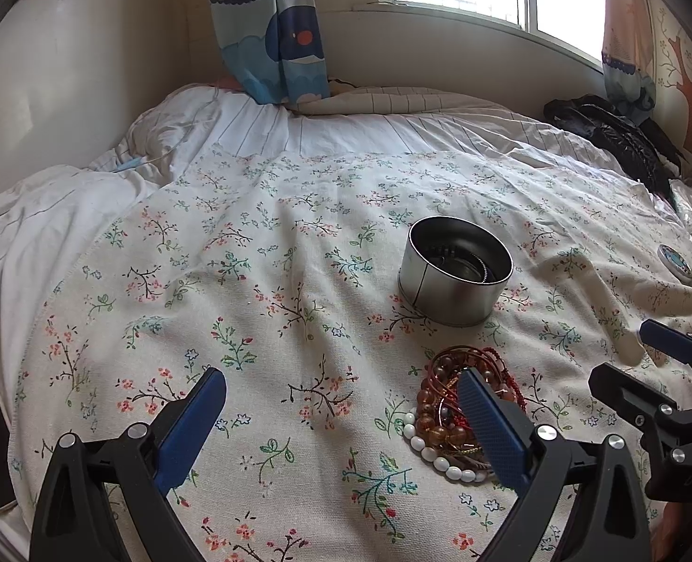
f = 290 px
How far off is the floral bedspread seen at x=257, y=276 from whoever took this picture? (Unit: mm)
It's 275 millimeters away.
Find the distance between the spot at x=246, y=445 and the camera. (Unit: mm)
152 millimeters from the camera.
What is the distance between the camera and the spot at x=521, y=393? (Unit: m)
Roughly 0.18 meters from the viewpoint.
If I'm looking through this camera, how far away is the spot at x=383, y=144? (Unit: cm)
About 60 centimeters from the camera.
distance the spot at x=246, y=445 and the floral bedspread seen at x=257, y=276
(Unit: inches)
It comes to 7 inches.
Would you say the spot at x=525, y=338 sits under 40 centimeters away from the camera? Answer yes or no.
Yes.
